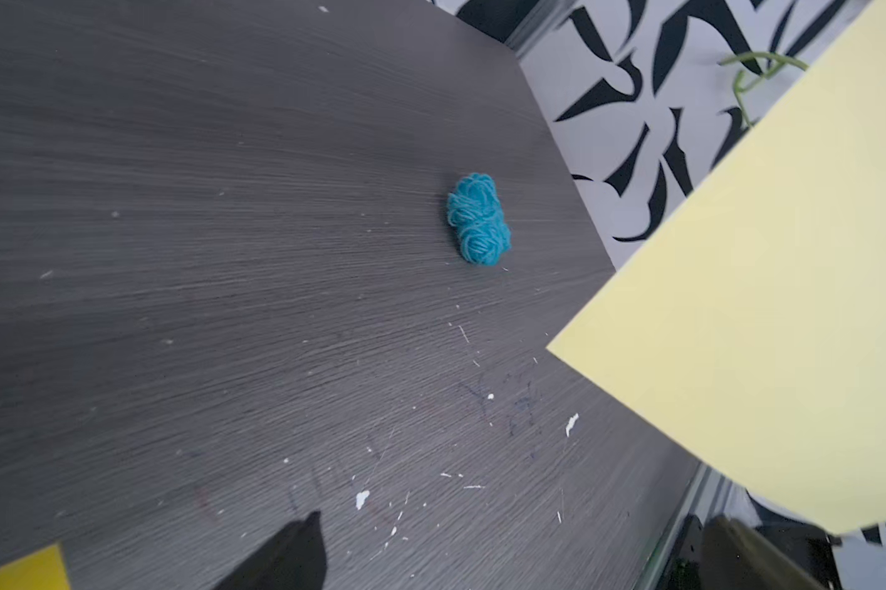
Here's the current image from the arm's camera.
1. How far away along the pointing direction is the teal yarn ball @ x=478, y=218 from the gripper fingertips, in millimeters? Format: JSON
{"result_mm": 338}
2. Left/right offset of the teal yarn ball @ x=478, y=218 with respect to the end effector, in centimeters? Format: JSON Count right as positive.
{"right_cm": -2.5}
